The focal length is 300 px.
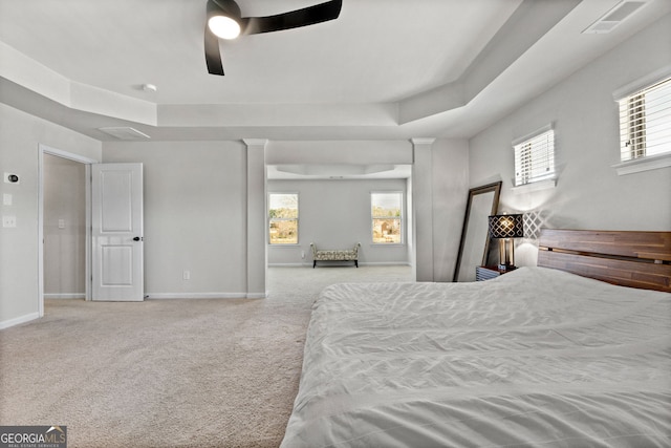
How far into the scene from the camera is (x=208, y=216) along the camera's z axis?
15.2ft

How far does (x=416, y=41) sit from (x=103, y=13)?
2.46 metres

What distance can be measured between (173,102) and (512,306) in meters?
4.25

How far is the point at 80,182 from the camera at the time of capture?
4625mm

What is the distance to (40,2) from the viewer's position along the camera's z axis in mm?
2119

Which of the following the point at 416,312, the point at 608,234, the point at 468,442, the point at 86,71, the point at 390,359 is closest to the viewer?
the point at 468,442

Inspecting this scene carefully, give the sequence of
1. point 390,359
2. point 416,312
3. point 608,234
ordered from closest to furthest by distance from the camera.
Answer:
point 390,359 → point 416,312 → point 608,234

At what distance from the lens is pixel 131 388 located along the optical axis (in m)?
2.02

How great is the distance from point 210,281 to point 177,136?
7.14ft

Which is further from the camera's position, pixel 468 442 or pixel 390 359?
pixel 390 359

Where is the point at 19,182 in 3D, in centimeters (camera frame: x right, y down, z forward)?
(-357, -47, 341)

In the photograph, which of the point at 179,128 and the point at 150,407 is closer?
the point at 150,407

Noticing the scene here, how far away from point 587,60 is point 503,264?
1985 millimetres

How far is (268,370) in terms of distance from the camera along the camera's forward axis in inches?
88.8

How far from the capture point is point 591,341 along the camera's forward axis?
1269 millimetres

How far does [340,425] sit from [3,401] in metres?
2.42

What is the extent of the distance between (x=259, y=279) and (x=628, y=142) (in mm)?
4303

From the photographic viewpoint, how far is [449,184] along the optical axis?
182 inches

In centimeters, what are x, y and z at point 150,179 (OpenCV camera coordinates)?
(-282, -67, 461)

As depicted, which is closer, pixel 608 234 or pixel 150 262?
pixel 608 234

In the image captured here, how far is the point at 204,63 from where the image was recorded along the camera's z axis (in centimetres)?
296

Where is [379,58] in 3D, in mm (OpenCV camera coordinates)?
(415, -1581, 2883)

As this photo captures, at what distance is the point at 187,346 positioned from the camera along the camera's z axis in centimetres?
272
